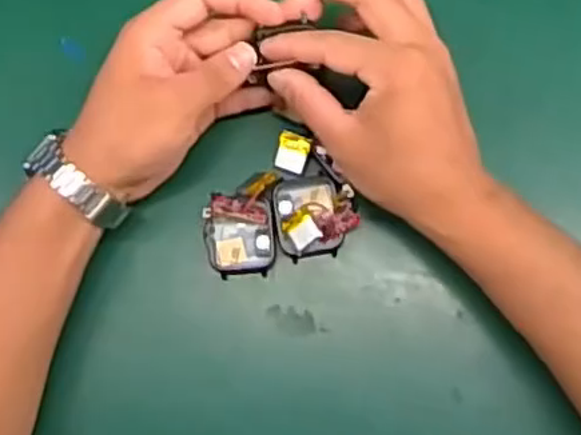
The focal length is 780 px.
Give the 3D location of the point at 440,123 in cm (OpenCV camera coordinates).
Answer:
(7.2, -4.5, 37.3)

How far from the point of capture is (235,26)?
404mm

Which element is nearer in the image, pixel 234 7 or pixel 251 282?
pixel 234 7

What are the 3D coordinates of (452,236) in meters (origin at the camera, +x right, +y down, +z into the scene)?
(0.080, 0.010, 0.385)

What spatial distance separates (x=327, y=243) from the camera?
0.439 meters

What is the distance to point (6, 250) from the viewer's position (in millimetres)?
390

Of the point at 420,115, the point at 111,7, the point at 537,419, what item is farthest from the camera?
the point at 111,7

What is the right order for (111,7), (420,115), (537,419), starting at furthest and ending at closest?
(111,7) → (537,419) → (420,115)

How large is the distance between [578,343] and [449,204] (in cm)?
9.3

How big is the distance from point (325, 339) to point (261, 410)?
0.053 metres

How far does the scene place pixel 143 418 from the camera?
1.403 ft

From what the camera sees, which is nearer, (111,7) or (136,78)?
(136,78)

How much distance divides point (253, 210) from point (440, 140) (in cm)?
11.6

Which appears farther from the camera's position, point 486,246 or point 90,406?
point 90,406

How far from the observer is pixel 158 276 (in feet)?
1.433

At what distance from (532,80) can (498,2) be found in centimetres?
5.1

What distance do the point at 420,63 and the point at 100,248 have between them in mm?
202

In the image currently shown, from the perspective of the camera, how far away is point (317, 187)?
1.460 feet

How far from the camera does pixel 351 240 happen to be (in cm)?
44.9

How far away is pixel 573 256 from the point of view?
0.382 meters

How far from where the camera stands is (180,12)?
39.3cm

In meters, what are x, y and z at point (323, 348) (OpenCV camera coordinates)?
(0.019, 0.074, 0.437)

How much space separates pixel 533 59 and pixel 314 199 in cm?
15.6
